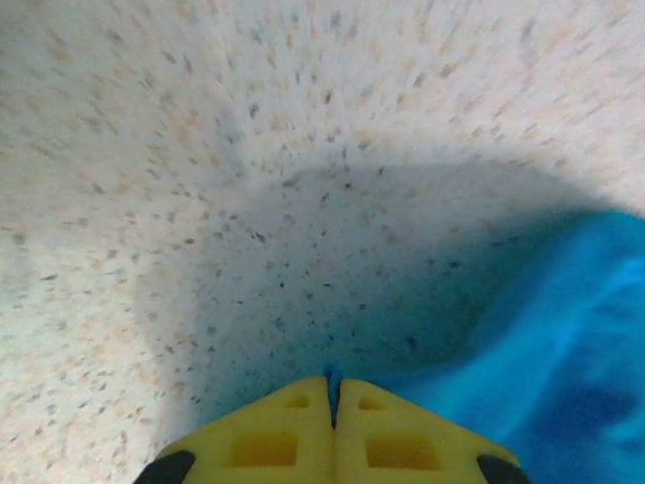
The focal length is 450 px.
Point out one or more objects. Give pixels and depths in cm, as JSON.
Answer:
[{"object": "teal cloth", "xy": [581, 346], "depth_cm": 14.9}]

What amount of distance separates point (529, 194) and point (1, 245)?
0.18 metres

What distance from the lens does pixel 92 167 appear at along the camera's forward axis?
0.15 m

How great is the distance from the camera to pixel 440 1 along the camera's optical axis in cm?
13.3

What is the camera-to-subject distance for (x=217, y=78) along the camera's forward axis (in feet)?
0.46

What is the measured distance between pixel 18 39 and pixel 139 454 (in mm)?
147

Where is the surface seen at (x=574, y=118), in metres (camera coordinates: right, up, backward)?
(0.077, 0.038, -0.136)

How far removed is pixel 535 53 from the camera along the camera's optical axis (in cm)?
13.3

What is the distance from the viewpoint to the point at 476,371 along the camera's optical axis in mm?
144

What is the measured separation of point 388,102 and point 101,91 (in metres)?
0.09

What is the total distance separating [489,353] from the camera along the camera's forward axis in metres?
0.14

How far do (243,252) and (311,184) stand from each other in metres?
0.03

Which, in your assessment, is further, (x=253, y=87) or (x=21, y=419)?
(x=21, y=419)

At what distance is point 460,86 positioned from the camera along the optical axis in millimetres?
136

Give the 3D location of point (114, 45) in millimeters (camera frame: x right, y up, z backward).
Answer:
(-66, 62, -141)

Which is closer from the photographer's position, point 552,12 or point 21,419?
point 552,12

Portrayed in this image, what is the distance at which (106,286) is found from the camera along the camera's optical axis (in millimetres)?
154
